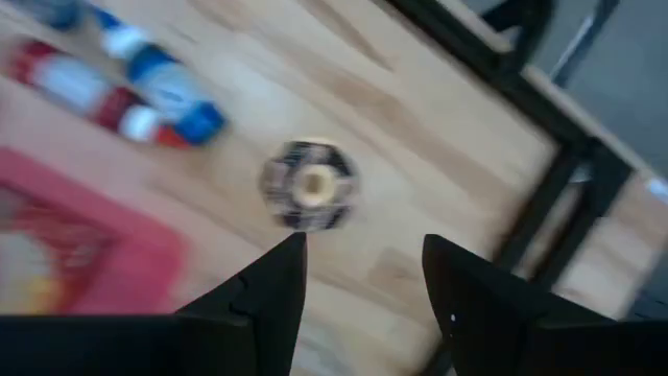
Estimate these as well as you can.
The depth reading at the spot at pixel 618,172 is 354 mm.
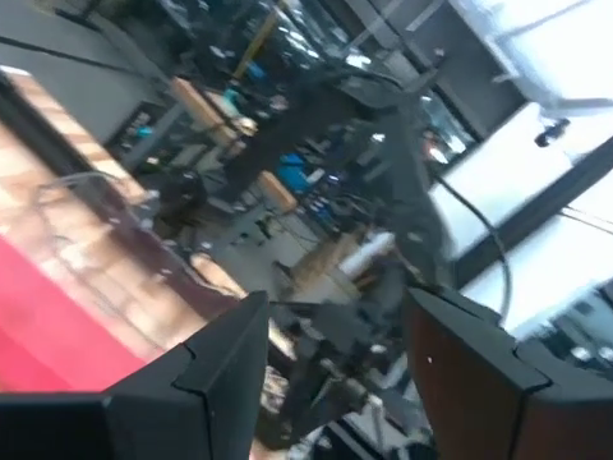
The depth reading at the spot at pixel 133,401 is 36 mm.
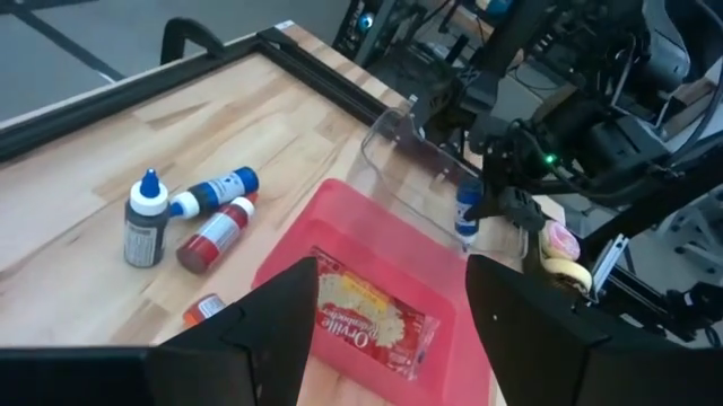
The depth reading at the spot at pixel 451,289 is 499 mm.
